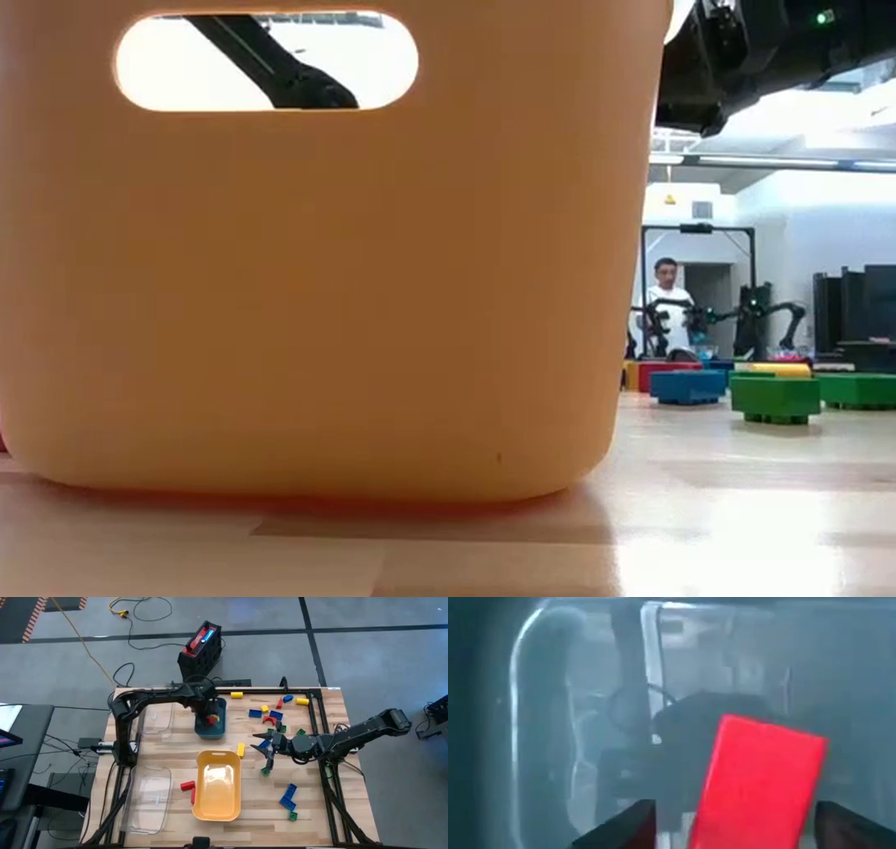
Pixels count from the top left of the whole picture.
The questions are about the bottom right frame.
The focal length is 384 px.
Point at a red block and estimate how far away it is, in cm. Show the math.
Position in the image: (749, 822)
Edges: (696, 814), (798, 841)
Size in pixels = sqrt((798 - 696)**2 + (841 - 814)**2) = 106 px
True size ~ 3.1 cm
Distance = focal length * true size / size in pixels = 384 * 3.1 / 106 = 11.2 cm
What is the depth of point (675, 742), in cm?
14.3
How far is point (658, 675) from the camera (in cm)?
14.0
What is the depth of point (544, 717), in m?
0.142
